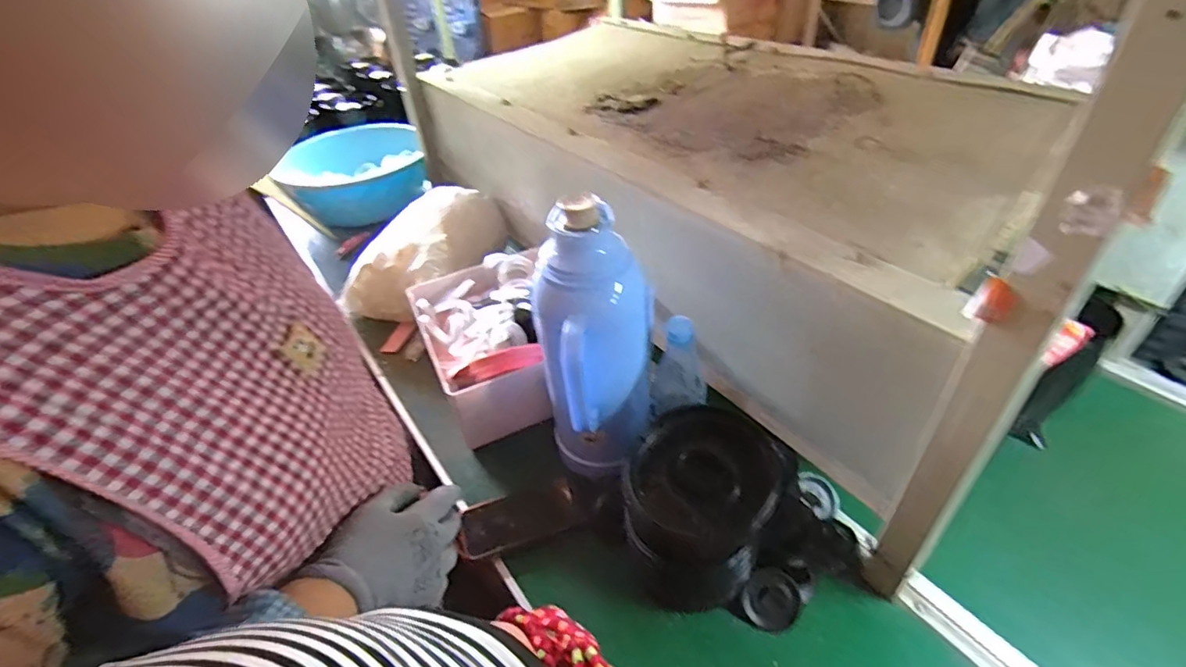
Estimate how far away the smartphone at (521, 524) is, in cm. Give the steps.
Edges: (457, 538), (579, 499)
Real size parallel to the image plane ≈ 16.2 cm
Size in pixels = √((579 − 457)² + (538 − 499)²) = 128 px
Focal length ≈ 560 px
Depth = focal length × real size ÷ size in pixels = 560 × 16.2 ÷ 128 = 70.9 cm
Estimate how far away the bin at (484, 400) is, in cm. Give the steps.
Edges: (450, 274), (515, 433)
Real size parallel to the image plane ≈ 26.7 cm
Size in pixels = √((515 − 450)² + (433 − 274)²) = 172 px
Depth = focal length × real size ÷ size in pixels = 560 × 26.7 ÷ 172 = 86.9 cm
